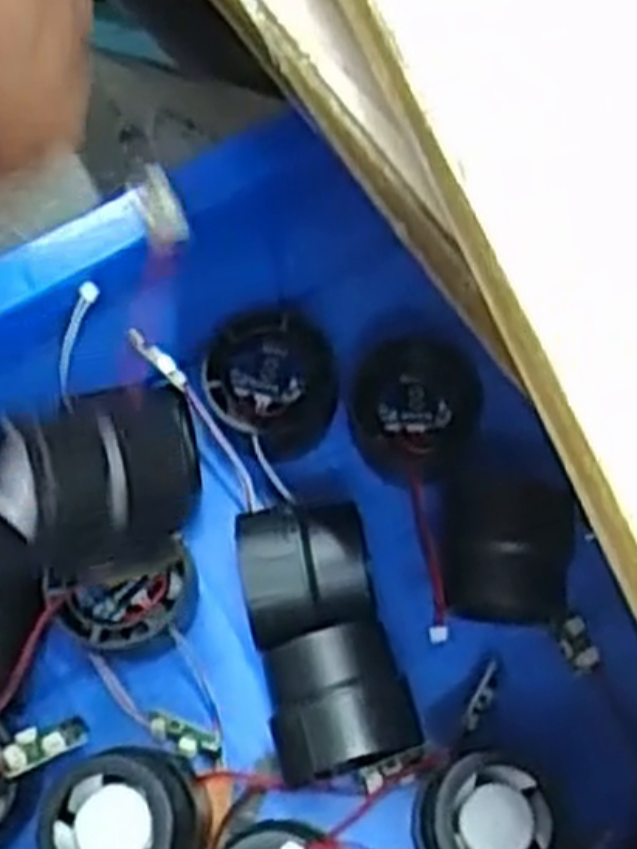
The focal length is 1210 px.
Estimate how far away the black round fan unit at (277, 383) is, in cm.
50.0
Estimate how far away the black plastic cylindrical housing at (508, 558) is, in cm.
47.5
